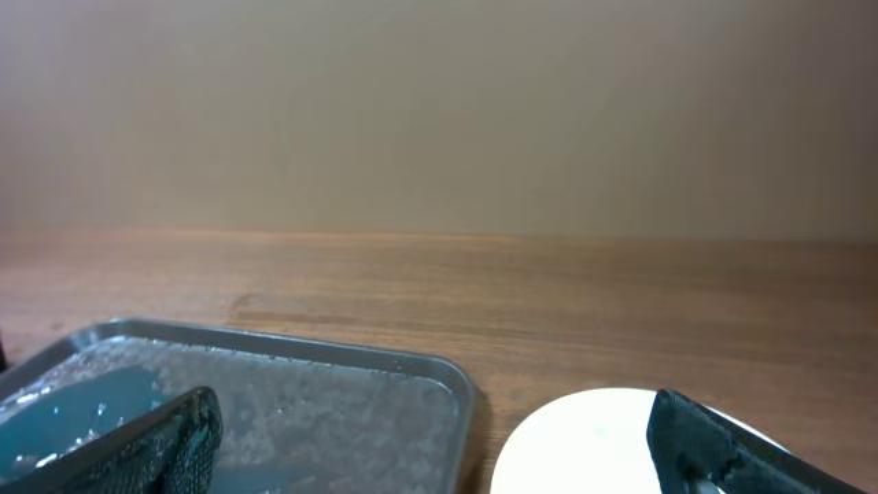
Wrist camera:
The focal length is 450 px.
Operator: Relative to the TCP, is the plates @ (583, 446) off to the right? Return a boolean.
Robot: True
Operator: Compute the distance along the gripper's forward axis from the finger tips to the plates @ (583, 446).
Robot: 5.3 inches
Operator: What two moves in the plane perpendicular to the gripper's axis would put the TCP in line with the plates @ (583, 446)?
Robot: 3.8 inches to the right, then 6.5 inches down
